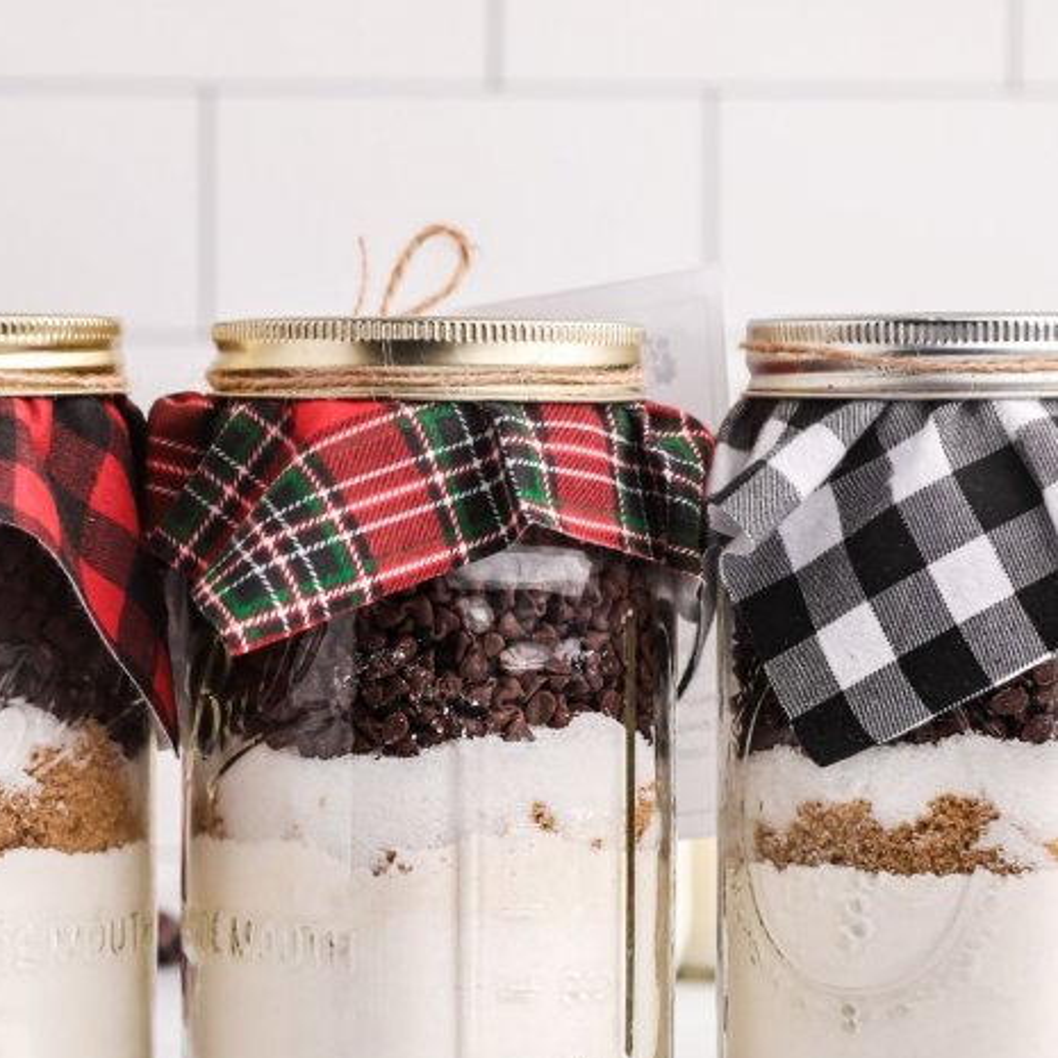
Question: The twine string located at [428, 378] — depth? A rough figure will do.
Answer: Estimated at 69 cm.

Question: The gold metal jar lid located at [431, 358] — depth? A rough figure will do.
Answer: Estimated at 69 cm.

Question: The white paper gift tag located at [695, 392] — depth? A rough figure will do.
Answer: Estimated at 83 cm.

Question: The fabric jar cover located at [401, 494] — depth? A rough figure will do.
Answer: Estimated at 69 cm.

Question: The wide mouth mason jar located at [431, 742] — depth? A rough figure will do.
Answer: Estimated at 69 cm.

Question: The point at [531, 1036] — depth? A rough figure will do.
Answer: Estimated at 70 cm.

